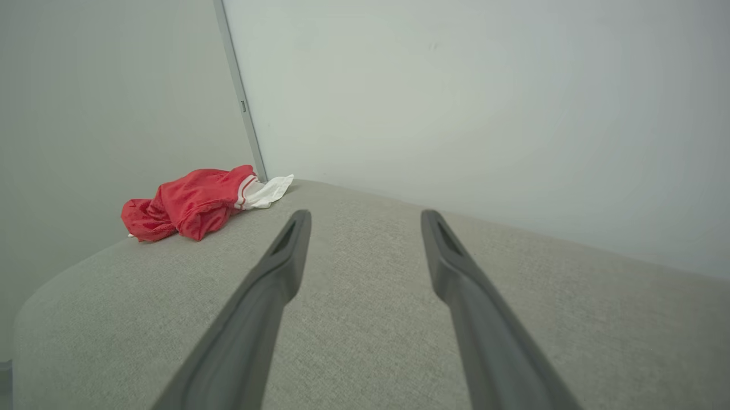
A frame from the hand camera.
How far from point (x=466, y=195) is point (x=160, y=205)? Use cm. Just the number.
57.4

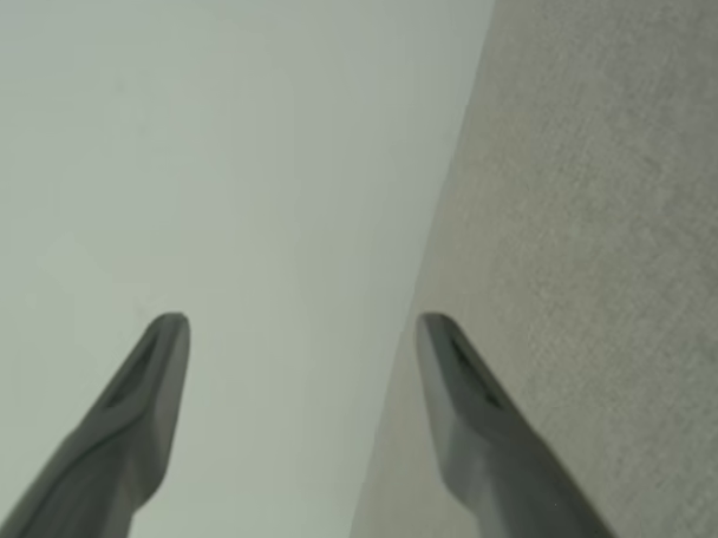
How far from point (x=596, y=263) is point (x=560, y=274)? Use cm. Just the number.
2.5

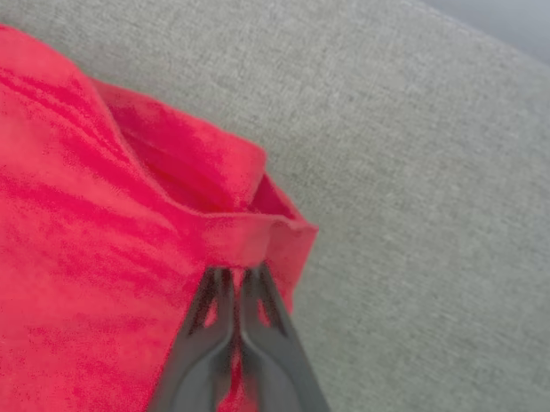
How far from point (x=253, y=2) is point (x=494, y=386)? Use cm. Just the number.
17.7

